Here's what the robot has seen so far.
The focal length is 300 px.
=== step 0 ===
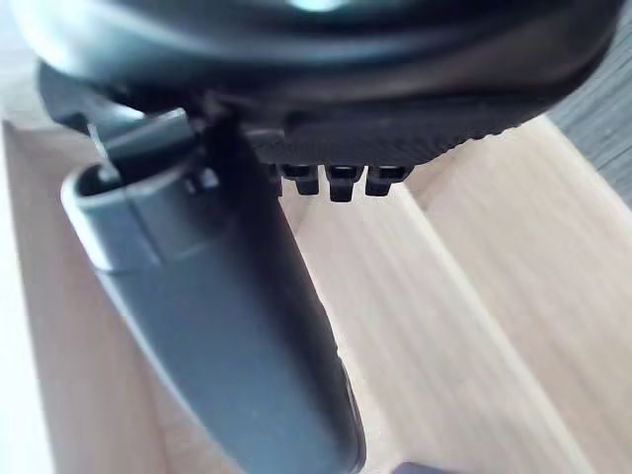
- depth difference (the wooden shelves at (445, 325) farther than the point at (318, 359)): 316 mm
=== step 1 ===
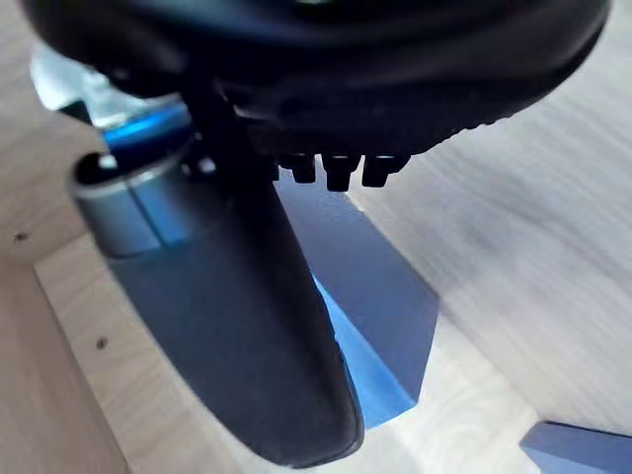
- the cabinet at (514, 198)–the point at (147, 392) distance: 419 mm
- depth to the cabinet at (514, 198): 201 mm
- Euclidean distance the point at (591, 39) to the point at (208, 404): 103 mm
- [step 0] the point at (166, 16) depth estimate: 40 mm
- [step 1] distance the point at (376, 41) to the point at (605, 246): 205 mm
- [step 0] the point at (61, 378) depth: 227 mm
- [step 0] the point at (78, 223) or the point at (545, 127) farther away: the point at (545, 127)
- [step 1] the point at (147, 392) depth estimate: 348 mm
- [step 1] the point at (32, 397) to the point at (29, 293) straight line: 137 mm
